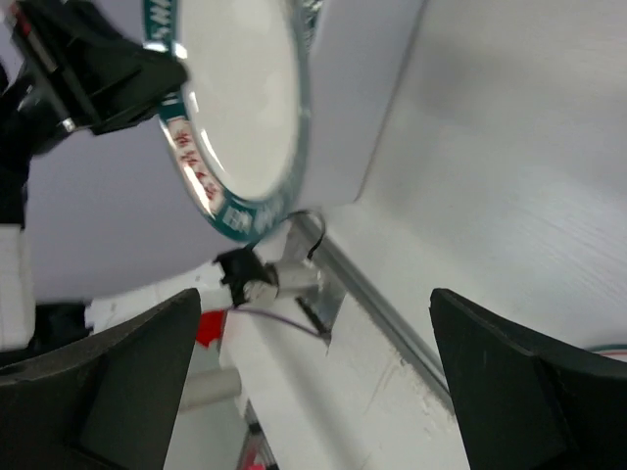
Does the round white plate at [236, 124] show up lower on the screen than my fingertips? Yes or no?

no

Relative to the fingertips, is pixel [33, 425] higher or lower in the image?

lower

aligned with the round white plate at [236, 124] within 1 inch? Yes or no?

no

